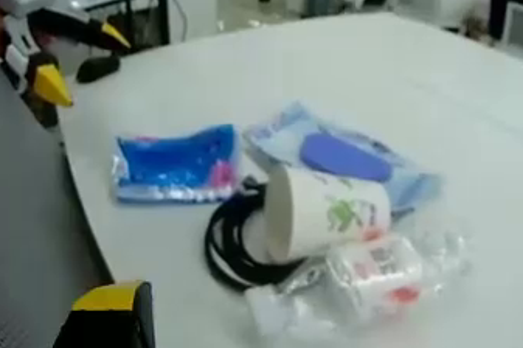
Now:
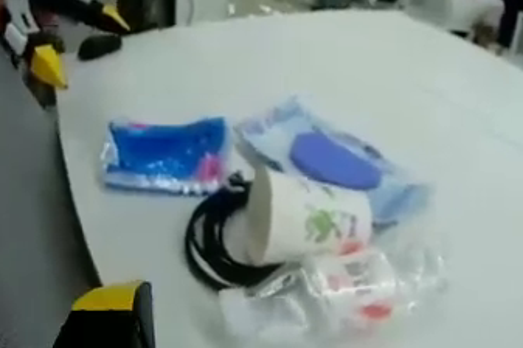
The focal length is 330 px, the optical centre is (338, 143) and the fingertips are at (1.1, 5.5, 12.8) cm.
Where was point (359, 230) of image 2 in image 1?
[379, 219]
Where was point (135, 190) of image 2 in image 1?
[149, 202]
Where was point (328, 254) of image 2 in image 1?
[351, 242]
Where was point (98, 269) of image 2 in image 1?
[115, 278]
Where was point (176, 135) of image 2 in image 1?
[185, 147]
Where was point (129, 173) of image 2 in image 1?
[141, 185]
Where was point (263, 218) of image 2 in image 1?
[283, 215]
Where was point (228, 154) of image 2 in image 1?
[239, 160]
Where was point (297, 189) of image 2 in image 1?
[314, 183]
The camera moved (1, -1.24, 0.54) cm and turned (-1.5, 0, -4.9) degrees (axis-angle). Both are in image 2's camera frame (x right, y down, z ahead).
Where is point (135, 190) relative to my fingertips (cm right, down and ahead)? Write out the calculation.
Same point in image 1: (149, 202)
Lens distortion: too large to triangulate
Estimated depth ~ 28.1 cm
Right of the camera ~ -20.2 cm
Down from the camera ~ 4.7 cm
Offset = (right, down, depth) - fingertips = (-20.2, 4.7, 28.1) - (1.1, 5.5, 12.8) = (-21.3, -0.8, 15.3) cm
Between the fingers? no
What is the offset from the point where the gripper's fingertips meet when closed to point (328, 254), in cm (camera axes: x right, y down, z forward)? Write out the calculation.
Same point in image 1: (351, 242)
Lens distortion: small
Corrected for the turn = (351, 242) rotated by (1.5, 0, 4.9) degrees = (343, 233)
Parallax in y = 233 - 254 = -21 px
Pixels from centre = 233 - 143 = 90 px
Depth = (focal length * move down - pixels from centre * move ahead) / parallax = (330 * (-1.24) - 90 * 0.54) / (-21) = (-409.2 - 48.6) / (-21) = -457.8 / (-21) = 21.8 cm
Right of the camera ~ -0.7 cm
Down from the camera ~ 7.6 cm
Offset = (right, down, depth) - fingertips = (-0.7, 7.6, 21.8) - (1.1, 5.5, 12.8) = (-1.8, 2.1, 9.0) cm
Between the fingers? no
